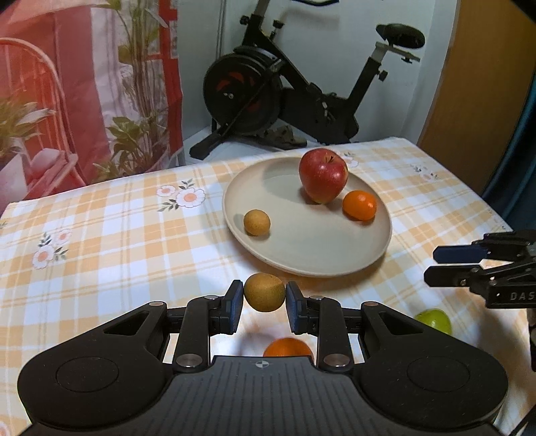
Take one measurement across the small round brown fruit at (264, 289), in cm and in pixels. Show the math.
Real size ≈ 2.4 cm
Edge pixels: (264, 273), (264, 312)
Apparent size = 312 - 273 = 39 px
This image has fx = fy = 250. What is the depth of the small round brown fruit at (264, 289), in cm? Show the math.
Distance = focal length · real size / apparent size = 250 · 2.4 / 39 = 15.4 cm
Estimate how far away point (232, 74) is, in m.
1.095
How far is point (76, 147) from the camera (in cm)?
45.2
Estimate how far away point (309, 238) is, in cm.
27.0
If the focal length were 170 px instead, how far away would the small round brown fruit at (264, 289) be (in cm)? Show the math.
Distance = focal length · real size / apparent size = 170 · 2.4 / 39 = 10.5 cm
